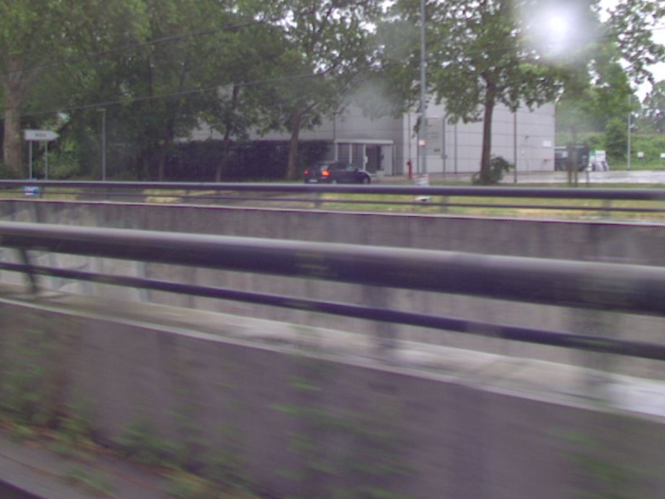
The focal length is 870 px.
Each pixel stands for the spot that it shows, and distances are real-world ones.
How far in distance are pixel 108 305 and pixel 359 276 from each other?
627 centimetres

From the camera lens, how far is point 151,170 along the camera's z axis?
65.3 metres

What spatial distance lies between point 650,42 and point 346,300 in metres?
31.7

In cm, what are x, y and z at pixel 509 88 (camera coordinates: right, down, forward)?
(922, -810, 4443)

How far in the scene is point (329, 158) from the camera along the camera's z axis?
181 feet

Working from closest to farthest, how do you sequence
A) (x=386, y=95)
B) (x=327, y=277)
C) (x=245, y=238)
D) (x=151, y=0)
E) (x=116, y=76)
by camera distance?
(x=327, y=277)
(x=245, y=238)
(x=151, y=0)
(x=386, y=95)
(x=116, y=76)

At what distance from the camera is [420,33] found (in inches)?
1645

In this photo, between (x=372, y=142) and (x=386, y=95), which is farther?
(x=372, y=142)

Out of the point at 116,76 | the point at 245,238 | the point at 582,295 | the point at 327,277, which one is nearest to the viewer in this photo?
the point at 582,295

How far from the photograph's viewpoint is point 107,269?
17.1 m

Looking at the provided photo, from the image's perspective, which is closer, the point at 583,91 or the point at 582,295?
the point at 582,295

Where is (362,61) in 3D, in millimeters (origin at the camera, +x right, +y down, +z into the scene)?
(1704, -10328, 48331)

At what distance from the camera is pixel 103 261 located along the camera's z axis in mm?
17163

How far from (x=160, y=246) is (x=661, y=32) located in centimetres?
3065

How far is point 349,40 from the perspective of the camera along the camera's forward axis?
177ft

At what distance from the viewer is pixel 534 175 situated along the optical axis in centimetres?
7591

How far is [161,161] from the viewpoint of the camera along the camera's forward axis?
5940cm

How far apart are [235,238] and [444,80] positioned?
24001mm

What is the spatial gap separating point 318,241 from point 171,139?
151 ft

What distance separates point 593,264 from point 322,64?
41813mm

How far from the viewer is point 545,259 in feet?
36.4

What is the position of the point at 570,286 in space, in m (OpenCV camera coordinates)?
(2.97, 0.45, 10.94)

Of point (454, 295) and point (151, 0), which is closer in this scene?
point (454, 295)
